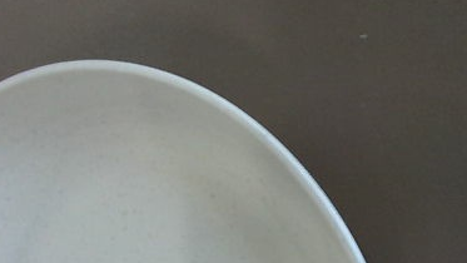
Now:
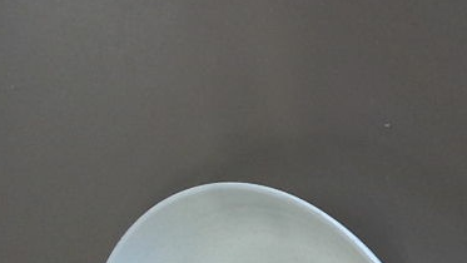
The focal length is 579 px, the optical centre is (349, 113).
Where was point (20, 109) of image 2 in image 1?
out of view
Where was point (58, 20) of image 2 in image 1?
out of view
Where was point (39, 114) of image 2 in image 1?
out of view
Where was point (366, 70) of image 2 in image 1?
out of view
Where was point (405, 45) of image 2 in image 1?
out of view
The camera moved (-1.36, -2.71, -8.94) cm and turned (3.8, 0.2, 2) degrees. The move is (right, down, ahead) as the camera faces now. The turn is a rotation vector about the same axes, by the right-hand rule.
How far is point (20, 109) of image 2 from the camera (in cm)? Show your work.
Same point in image 1: out of view, so can't triangulate
Estimated depth ≈ 40.1 cm
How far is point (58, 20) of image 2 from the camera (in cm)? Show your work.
Same point in image 1: out of view, so can't triangulate
Estimated depth ≈ 38.4 cm
